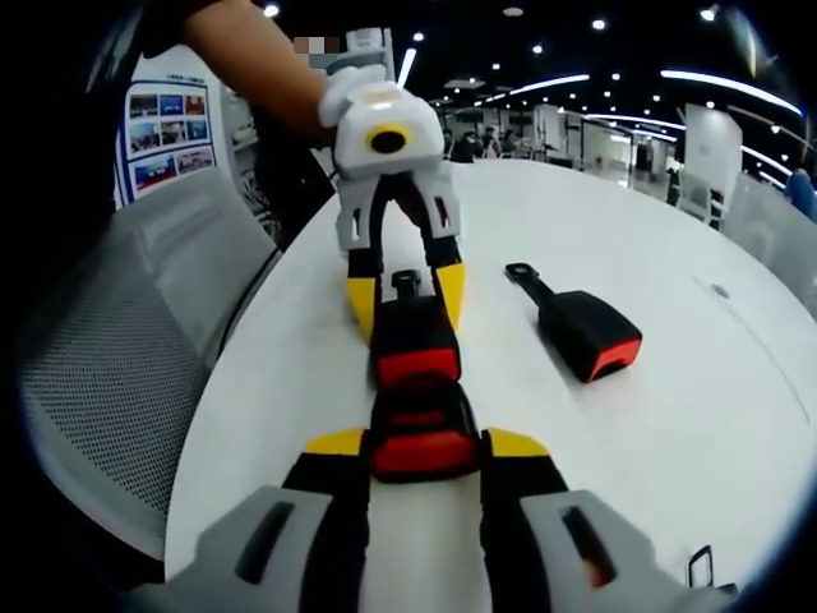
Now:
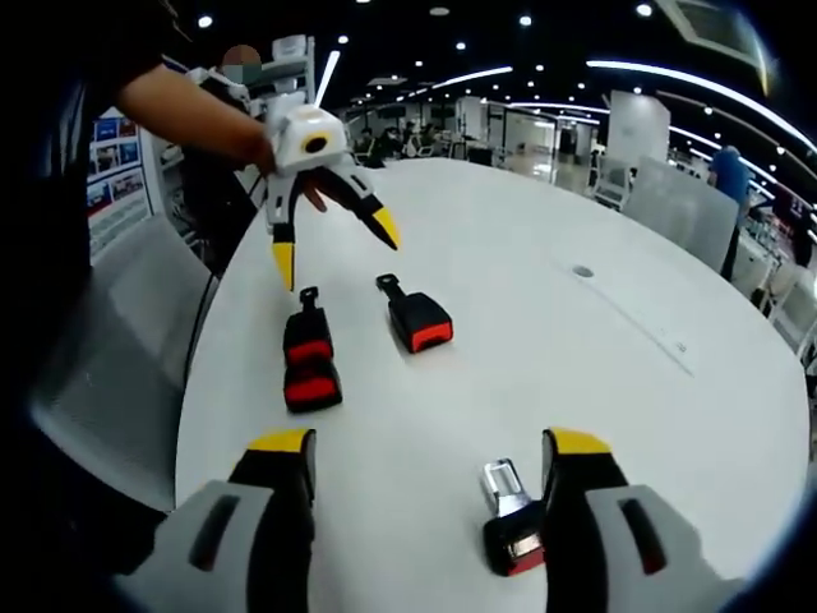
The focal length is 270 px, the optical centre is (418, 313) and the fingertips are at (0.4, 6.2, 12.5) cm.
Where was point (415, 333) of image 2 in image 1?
[602, 353]
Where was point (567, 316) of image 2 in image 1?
[724, 342]
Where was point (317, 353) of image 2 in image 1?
[436, 371]
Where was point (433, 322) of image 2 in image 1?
[621, 337]
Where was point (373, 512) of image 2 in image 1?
out of view
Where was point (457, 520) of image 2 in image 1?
out of view
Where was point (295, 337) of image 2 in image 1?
[392, 340]
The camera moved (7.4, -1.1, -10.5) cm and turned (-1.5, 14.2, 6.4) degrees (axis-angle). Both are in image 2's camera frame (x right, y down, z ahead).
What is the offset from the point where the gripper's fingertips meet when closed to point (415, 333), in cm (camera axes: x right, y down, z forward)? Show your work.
In image 1: (602, 353)
Lens distortion: too large to triangulate
Depth ≈ 25.3 cm
Right of the camera = (x - centre x) × depth / focal length = (415 - 418) × 25.3 / 270 = -0.3 cm
Down from the camera = (y - centre y) × depth / focal length = (333 - 313) × 25.3 / 270 = 1.9 cm
Offset = (right, down, depth) - fingertips = (-0.3, 1.9, 25.3) - (0.4, 6.2, 12.5) = (-0.7, -4.3, 12.8) cm
Would closing now pinch that exact spot? no
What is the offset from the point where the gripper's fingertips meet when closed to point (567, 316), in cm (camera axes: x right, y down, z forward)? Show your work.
In image 1: (724, 342)
Lens distortion: too large to triangulate
Depth ≈ 30.4 cm
Right of the camera ≈ 18.8 cm
Down from the camera ≈ 0.4 cm
Offset = (right, down, depth) - fingertips = (18.8, 0.4, 30.4) - (0.4, 6.2, 12.5) = (18.4, -5.8, 17.9) cm
Would closing now pinch that exact spot? no
